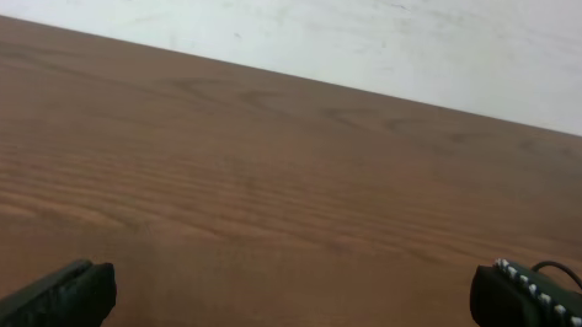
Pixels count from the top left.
* **the white wall at pixel <393, 5> depth (from camera) (m):** 0.552
* **depth of the spot at pixel <151, 137> (m):** 0.397
* **the spot at pixel <284, 132> vs the spot at pixel <438, 262> depth delta (m):** 0.107
* **the spot at pixel <316, 79> z distance from camera (m):** 0.606
* **the spot at pixel <195, 164> to the spot at pixel <127, 248> depth separation (m):** 0.093
* **the white wall at pixel <393, 5>–the spot at pixel <316, 79> distance (m):** 0.151
